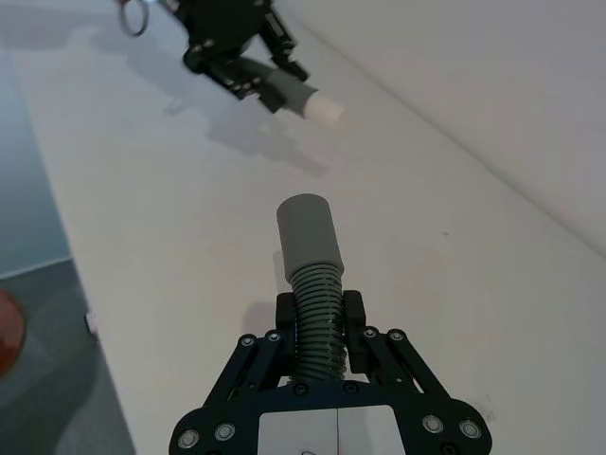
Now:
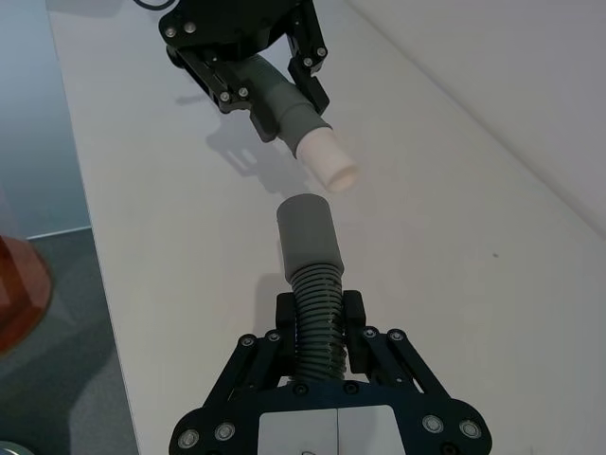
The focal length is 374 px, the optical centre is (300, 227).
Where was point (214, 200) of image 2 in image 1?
[184, 205]
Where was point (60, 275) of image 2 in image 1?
[33, 311]
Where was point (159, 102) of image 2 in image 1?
[123, 121]
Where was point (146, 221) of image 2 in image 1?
[120, 229]
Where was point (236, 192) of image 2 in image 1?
[204, 196]
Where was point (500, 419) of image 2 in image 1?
[459, 369]
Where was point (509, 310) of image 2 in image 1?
[460, 275]
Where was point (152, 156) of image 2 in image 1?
[121, 170]
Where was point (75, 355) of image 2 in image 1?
[55, 392]
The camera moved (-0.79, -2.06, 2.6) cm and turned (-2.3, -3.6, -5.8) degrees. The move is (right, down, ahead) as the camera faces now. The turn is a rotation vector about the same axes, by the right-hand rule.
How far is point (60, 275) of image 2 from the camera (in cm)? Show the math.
Match in image 1: (33, 311)
Lens distortion: small
With the camera's turn undone = (33, 311) rotated by (2.3, 3.6, 5.8) degrees = (63, 267)
Shift in y = 267 - 275 = -8 px, too small to triangulate
Depth ≈ 123.2 cm
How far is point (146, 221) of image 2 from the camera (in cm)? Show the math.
Match in image 1: (120, 229)
Lens distortion: small
With the camera's turn undone = (120, 229) rotated by (2.3, 3.6, 5.8) degrees = (149, 198)
Shift in y = 198 - 221 = -23 px
Pixels from centre = 198 - 227 = -29 px
Depth = (focal length × move down - pixels from centre × move ahead) / shift = (374 × (-2.06) - (-29) × 2.6) / (-23) = (-770.44 - (-75.4)) / (-23) = -695.04 / (-23) = 30.2 cm
